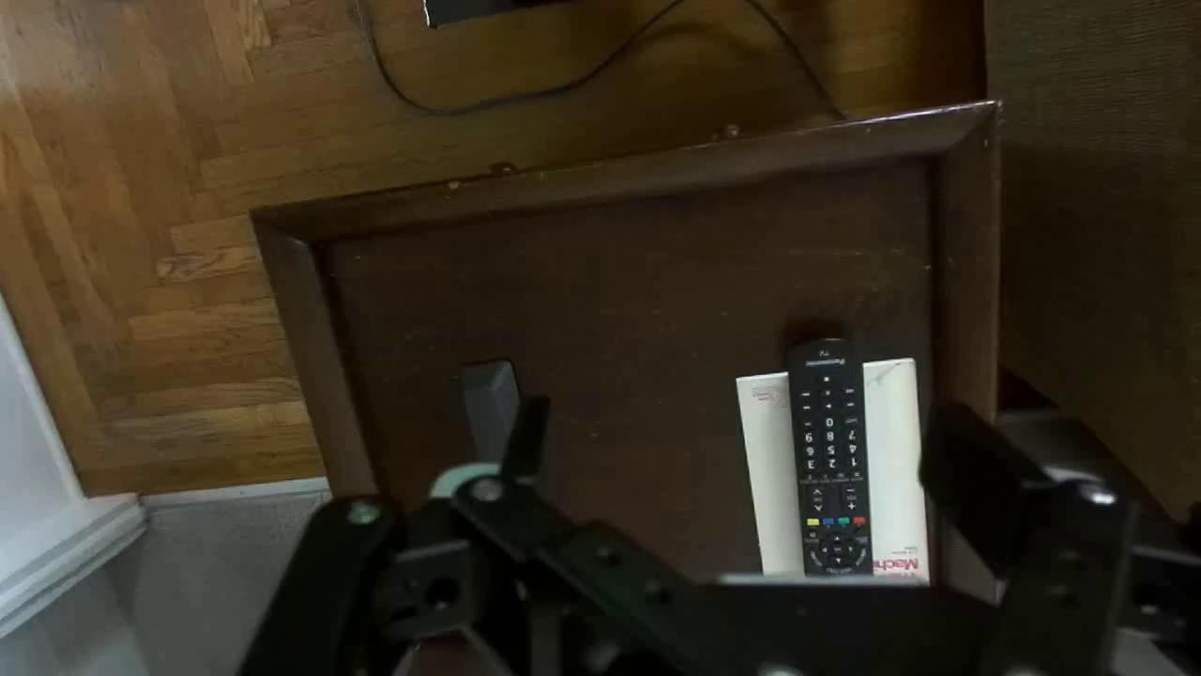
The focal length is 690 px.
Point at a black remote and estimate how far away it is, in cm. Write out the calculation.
Position in the image: (823, 362)
Opposite edges: (796, 460), (866, 455)
Apparent size = sqrt((866 - 796)^2 + (460 - 455)^2) = 70 px
Real size: about 4.8 cm
Distance = focal length * real size / apparent size = 690 * 4.8 / 70 = 47.3 cm
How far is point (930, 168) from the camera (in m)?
0.447
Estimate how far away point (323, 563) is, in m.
0.096
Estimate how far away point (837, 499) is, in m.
0.493
